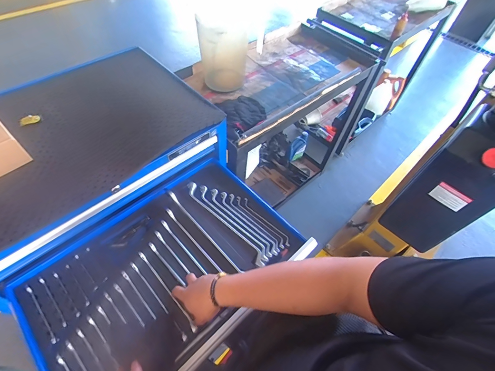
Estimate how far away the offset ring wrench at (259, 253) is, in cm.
72.0
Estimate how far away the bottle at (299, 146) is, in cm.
174.1
